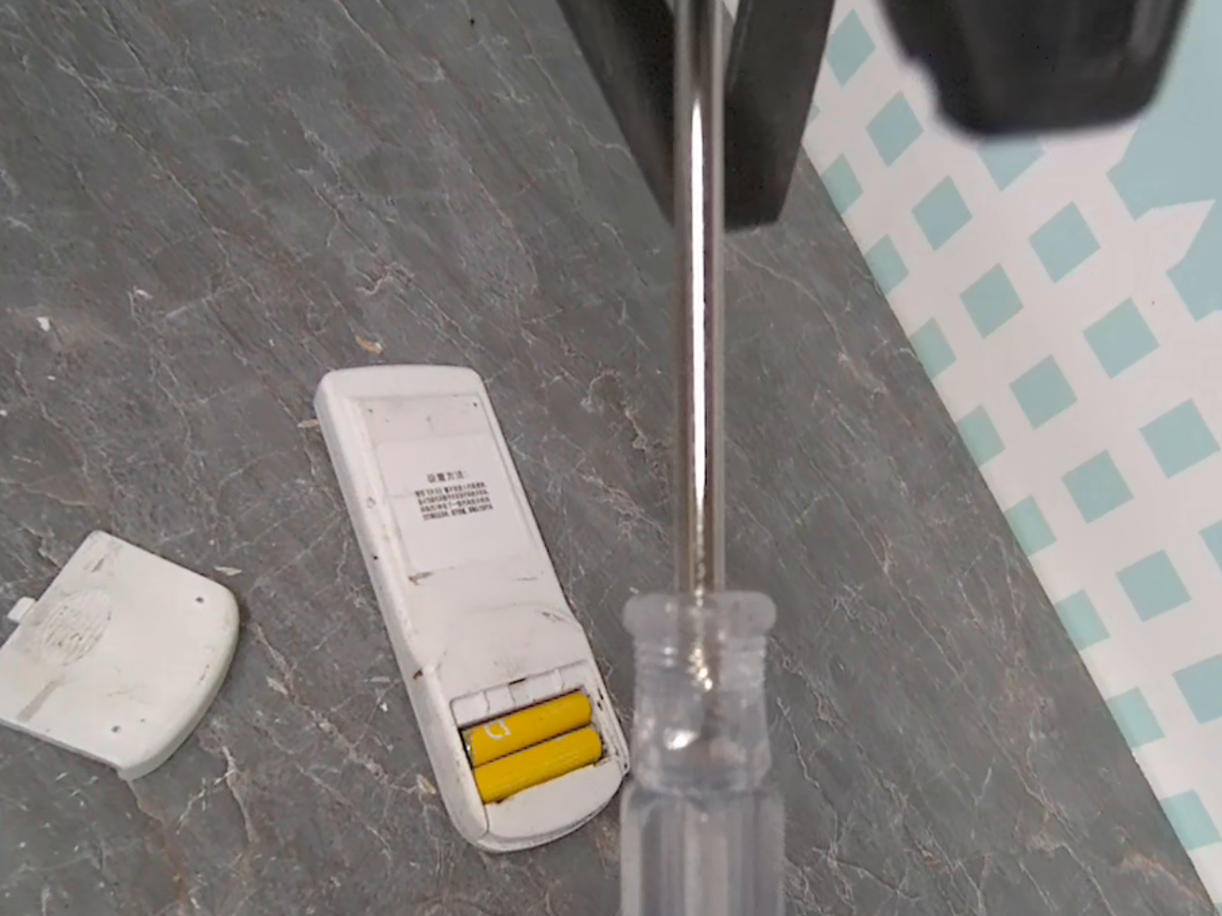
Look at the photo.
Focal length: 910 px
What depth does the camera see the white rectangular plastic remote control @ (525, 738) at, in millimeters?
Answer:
267 millimeters, roughly.
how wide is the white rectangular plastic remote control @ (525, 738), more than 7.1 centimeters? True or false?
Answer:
false
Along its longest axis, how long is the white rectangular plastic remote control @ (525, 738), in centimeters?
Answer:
around 14.6 centimeters
